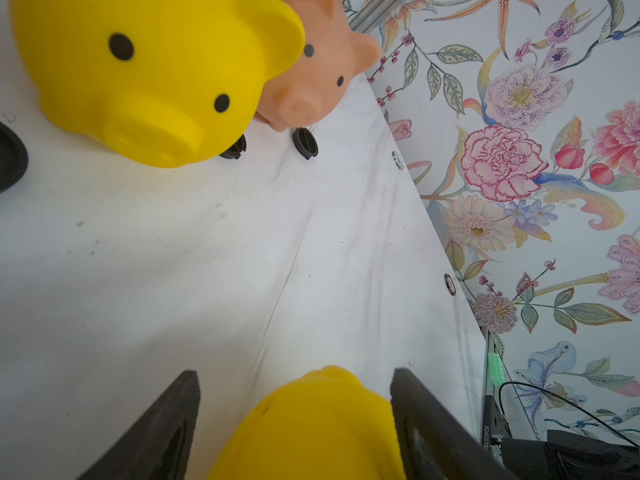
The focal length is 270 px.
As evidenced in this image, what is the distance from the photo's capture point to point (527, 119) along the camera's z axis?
556 mm

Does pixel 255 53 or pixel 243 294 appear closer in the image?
pixel 255 53

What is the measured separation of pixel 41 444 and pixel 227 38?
0.500ft

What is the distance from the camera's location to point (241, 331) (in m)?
0.163

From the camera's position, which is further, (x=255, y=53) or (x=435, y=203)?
(x=435, y=203)

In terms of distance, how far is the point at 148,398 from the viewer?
0.115 metres

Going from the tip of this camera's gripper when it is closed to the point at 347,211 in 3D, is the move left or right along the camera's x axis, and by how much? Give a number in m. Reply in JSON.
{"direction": "right", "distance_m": 0.039}

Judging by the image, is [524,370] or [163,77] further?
[524,370]

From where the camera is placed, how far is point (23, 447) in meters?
0.084

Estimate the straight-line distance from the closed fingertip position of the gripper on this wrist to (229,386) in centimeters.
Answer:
7.1

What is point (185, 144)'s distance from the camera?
0.106 m

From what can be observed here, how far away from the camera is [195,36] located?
89 millimetres

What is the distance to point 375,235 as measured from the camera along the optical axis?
36.3 centimetres

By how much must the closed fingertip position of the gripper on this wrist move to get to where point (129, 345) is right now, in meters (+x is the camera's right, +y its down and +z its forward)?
(-0.078, -0.003, 0.020)

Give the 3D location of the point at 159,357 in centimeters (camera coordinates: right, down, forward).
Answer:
(-7.8, 5.3, 12.4)

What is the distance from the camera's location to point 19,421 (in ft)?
0.278

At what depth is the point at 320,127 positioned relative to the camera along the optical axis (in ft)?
1.137

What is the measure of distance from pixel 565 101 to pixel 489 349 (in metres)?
0.468

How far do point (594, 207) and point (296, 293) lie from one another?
0.621 meters

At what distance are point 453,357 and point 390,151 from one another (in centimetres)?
35.9

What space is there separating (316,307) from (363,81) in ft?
1.721

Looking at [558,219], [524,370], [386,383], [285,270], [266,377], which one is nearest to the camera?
[266,377]

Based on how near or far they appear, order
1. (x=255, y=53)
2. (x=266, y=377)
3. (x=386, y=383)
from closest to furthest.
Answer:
(x=255, y=53) < (x=266, y=377) < (x=386, y=383)

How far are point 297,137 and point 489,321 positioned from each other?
0.626 meters

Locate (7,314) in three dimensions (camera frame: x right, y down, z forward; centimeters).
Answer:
(-11.6, 2.6, 8.9)

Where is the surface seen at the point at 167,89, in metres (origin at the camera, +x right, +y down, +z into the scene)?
(-0.056, -0.051, 0.092)

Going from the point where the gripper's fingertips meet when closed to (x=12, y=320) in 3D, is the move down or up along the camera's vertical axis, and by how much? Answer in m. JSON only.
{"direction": "up", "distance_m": 0.020}
